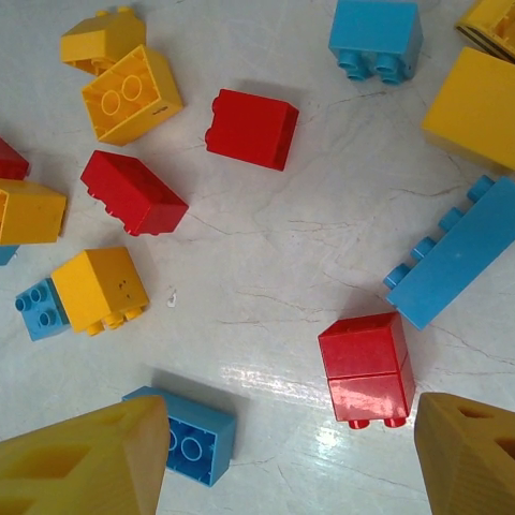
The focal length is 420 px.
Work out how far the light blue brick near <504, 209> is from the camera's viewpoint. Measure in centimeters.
15
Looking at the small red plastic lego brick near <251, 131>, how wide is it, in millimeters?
41
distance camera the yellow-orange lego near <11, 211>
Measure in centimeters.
24
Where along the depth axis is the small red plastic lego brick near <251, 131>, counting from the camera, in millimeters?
204
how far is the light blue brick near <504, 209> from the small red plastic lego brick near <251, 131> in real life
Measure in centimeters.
12
